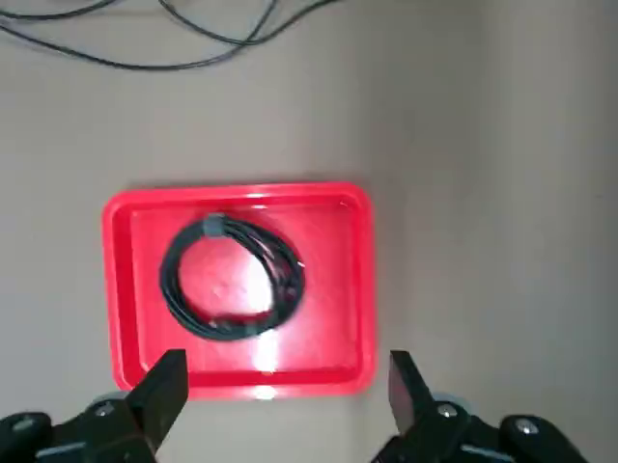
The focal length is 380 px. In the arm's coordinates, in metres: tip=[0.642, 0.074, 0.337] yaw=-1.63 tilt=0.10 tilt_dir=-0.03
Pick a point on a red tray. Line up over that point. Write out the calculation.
Red tray: at (321, 354)
Where the gripper would land: (309, 268)
Offset right in the image ~ 0.015 m
Offset up in the image ~ -0.113 m
Image right, in the arm's axes = (cos(yaw), sin(yaw)) = (cos(-1.63), sin(-1.63)) = (-0.059, -0.998)
Image up, in the arm's axes = (-sin(yaw), cos(yaw)) = (0.998, -0.059)
Move = offset right * image right + offset up * image up = 0.015 * (-0.059, -0.998) + (-0.113) * (0.998, -0.059) = (-0.114, -0.008) m
Target = tip + move = (0.642, 0.074) + (-0.114, -0.008) = (0.528, 0.066) m
Distance to move = sqrt((-0.114)**2 + (-0.008)**2) = 0.114 m
Lined up before moving (within 0.02 m)? 0.114 >= 0.02, so no
